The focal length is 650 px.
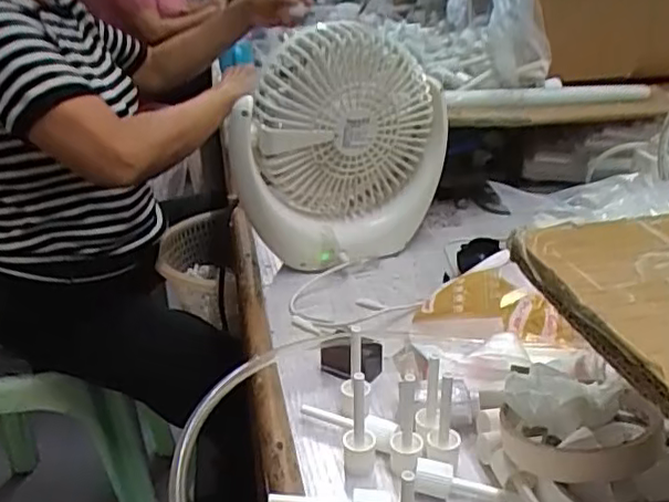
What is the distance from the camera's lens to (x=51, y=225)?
2.855ft

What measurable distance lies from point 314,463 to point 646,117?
592mm

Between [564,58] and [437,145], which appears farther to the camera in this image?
[564,58]

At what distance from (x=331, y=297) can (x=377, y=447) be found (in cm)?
18.9

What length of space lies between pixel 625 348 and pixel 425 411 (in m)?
0.165

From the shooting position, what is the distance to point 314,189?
621mm

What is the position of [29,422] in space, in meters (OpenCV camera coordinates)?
(-0.629, 0.354, 1.350)

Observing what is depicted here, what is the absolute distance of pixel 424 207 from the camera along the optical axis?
25.18 inches

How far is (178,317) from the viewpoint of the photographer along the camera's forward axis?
3.133ft

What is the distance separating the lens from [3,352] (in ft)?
3.137

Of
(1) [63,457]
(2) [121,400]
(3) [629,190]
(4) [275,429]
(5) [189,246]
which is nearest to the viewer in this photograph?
(4) [275,429]

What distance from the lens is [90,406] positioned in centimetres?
100.1

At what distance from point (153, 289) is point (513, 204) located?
0.587 m

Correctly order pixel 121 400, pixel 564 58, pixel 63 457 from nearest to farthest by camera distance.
pixel 564 58 → pixel 121 400 → pixel 63 457

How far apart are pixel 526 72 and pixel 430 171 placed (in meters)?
0.190

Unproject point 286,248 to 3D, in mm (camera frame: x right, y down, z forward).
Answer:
(-44, -3, 609)

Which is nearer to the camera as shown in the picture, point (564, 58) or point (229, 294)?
point (564, 58)

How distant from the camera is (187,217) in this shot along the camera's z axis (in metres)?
1.235

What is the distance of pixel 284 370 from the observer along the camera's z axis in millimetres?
472

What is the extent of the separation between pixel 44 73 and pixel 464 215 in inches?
19.03

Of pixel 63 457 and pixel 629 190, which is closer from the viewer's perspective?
pixel 629 190

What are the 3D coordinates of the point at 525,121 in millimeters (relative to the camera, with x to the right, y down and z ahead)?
(198, -134, 677)

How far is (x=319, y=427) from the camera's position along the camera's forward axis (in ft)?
1.360
